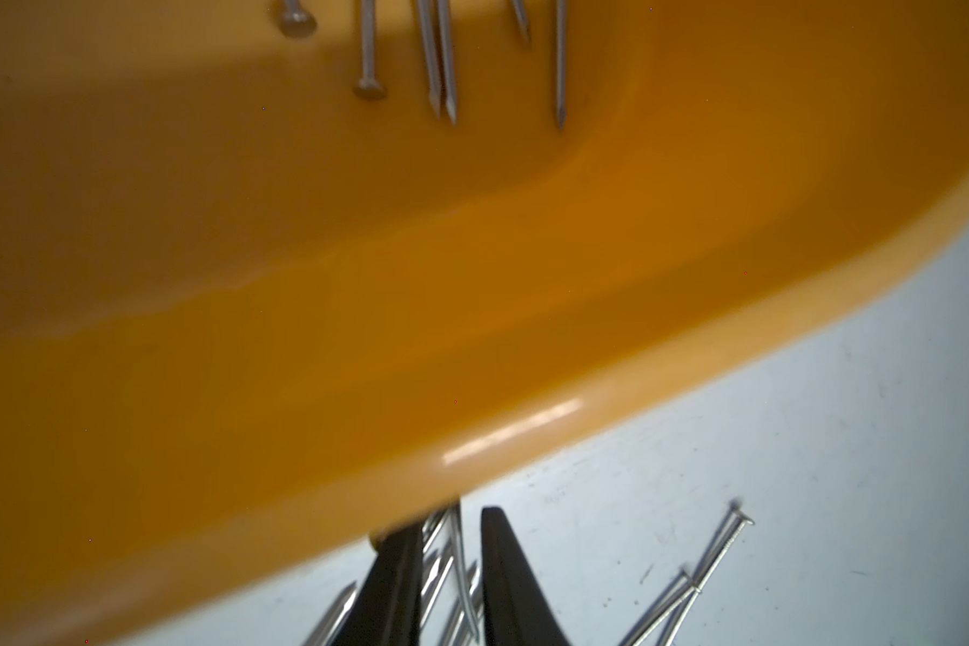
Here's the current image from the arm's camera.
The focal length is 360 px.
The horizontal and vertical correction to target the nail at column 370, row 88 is 1.8 centimeters left and 9.3 centimeters up.
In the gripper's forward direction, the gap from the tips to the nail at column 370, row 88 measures 2.4 centimeters.
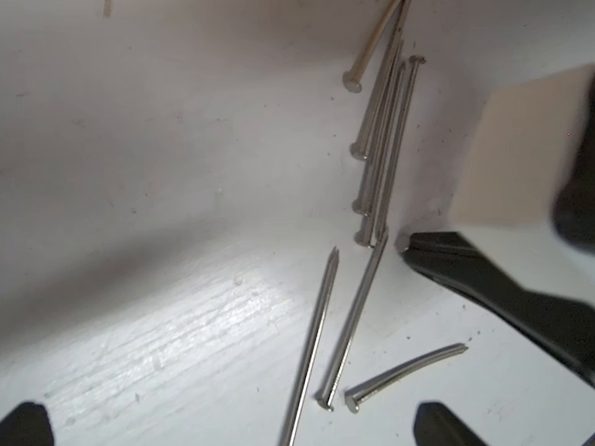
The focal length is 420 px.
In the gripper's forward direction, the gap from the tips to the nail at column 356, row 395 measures 5.9 centimeters.
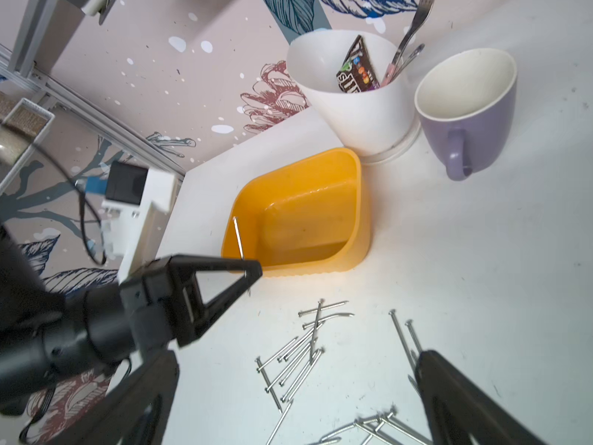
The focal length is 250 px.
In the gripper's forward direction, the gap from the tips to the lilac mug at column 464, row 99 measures 25.0 centimeters.
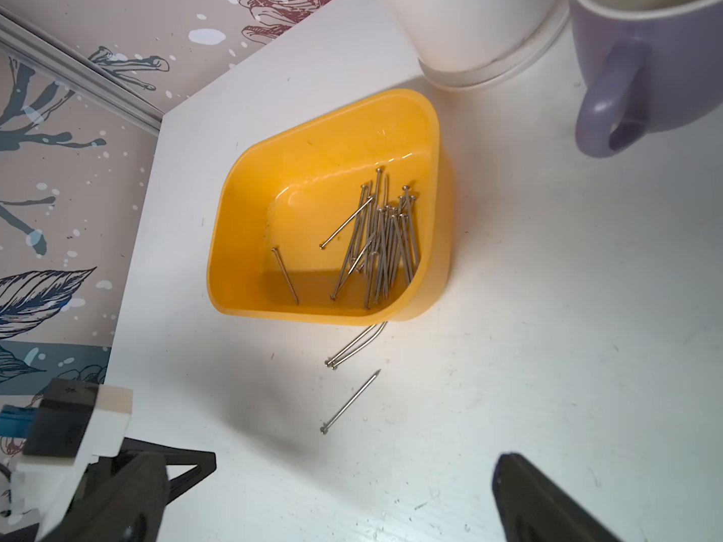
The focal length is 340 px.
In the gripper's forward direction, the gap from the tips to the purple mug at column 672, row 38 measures 9.6 centimeters.
